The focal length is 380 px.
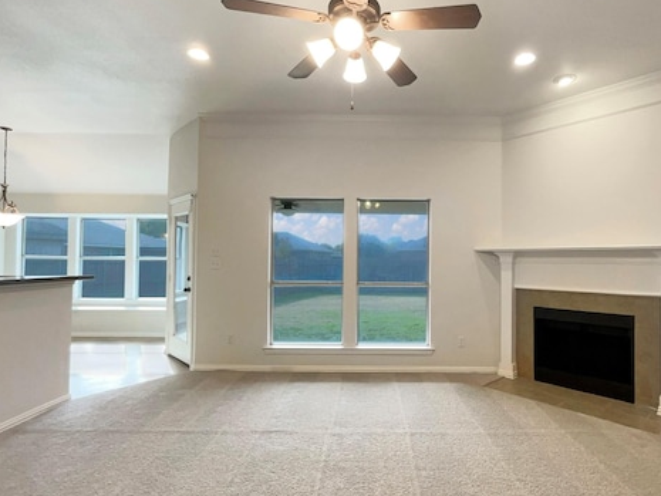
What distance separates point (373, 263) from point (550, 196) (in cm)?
208

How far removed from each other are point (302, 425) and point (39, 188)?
6.71m

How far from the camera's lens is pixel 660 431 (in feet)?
8.31

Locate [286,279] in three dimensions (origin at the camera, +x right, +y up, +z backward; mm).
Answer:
(-483, -378, -4602)

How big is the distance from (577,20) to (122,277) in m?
7.66

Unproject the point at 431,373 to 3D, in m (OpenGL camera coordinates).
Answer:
(1.17, -1.42, -4.16)

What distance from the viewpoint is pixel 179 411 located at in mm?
3370

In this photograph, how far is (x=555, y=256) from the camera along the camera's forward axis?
144 inches

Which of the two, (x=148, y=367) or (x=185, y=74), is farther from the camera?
(x=148, y=367)

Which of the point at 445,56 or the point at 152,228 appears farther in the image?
the point at 152,228

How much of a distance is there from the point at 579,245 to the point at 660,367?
49.9 inches

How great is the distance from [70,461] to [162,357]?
281cm

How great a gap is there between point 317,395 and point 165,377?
1.85 m

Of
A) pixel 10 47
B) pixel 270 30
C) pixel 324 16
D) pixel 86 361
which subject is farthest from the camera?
pixel 86 361

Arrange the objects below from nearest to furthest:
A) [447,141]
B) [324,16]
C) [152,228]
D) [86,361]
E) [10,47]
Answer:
1. [324,16]
2. [10,47]
3. [447,141]
4. [86,361]
5. [152,228]

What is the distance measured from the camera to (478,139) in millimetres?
4210

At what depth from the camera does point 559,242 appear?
3.66m

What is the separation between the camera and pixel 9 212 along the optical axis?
18.5 feet

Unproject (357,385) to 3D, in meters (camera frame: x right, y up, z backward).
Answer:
(0.30, -1.41, -3.82)

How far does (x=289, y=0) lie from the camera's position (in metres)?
2.52

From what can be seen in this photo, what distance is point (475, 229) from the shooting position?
4200mm

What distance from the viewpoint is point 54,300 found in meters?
3.73

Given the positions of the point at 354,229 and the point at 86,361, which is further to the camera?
the point at 86,361
